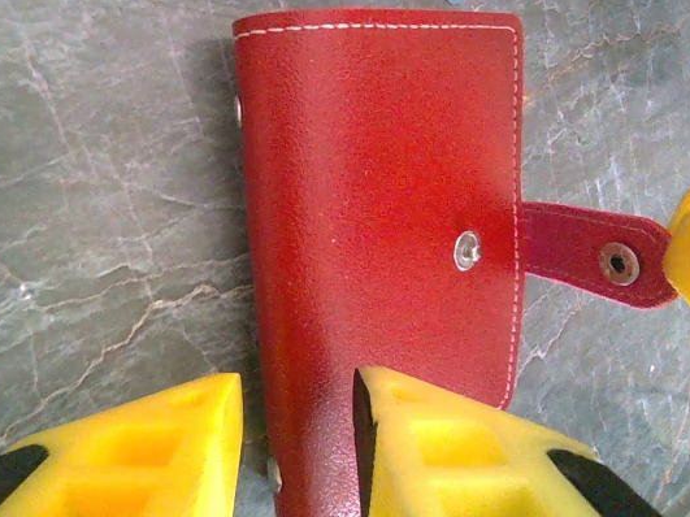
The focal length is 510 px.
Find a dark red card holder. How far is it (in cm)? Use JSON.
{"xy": [396, 240], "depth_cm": 10.6}
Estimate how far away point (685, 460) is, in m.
0.255
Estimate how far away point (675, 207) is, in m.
0.223
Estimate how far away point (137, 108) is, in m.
0.091
